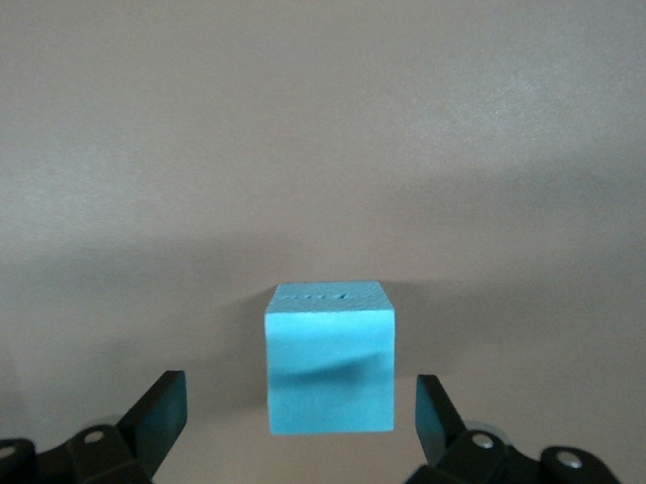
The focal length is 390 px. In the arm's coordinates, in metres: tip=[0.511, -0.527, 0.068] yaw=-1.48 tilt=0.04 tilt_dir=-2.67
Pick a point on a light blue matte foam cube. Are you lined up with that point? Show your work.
Light blue matte foam cube: at (330, 358)
Going straight down, the gripper lands at: (302, 388)
Error right in the picture ≈ 0.012 m
Error up in the picture ≈ 0.013 m
Picture right, in the arm's axes = (cos(yaw), sin(yaw)) = (cos(-1.48), sin(-1.48)) = (0.091, -0.996)
Picture up, in the arm's axes = (-sin(yaw), cos(yaw)) = (0.996, 0.091)
Move = error right * picture right + error up * picture up = 0.012 * (0.091, -0.996) + 0.013 * (0.996, 0.091) = (0.014, -0.011) m
Goal = tip + move = (0.511, -0.527) + (0.014, -0.011) = (0.525, -0.538) m
Length of the move = sqrt(0.014^2 + (-0.011)^2) = 0.018 m
Lined up (within 0.02 m)? 0.018 < 0.02, so yes
